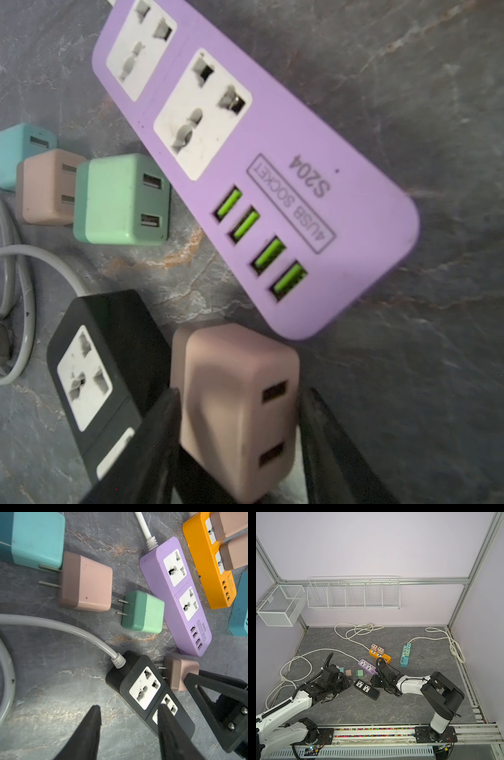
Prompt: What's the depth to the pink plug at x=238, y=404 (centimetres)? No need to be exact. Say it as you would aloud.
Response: Eight centimetres

